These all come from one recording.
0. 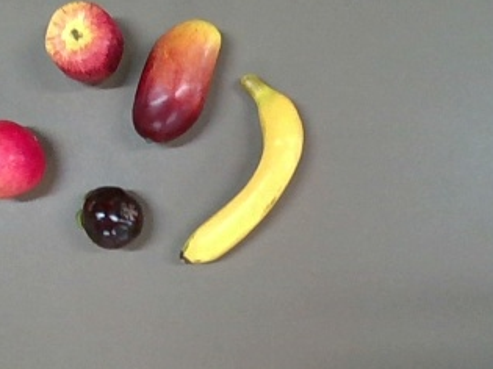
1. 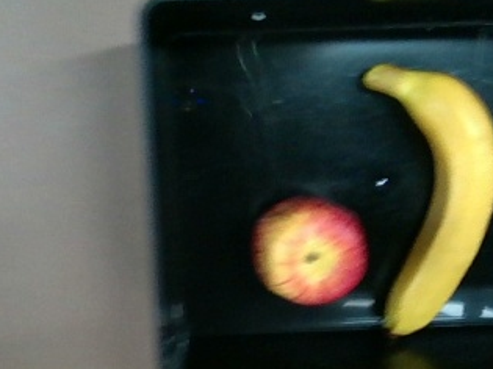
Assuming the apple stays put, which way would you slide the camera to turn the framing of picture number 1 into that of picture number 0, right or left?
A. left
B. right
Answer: B.
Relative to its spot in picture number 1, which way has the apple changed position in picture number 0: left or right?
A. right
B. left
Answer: B.
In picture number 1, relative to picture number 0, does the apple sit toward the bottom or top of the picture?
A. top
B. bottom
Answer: B.
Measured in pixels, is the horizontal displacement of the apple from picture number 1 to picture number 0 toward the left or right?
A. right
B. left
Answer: B.
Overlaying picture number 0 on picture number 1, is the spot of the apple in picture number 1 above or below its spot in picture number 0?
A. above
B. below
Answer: B.
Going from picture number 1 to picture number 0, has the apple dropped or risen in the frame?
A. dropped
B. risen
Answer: B.
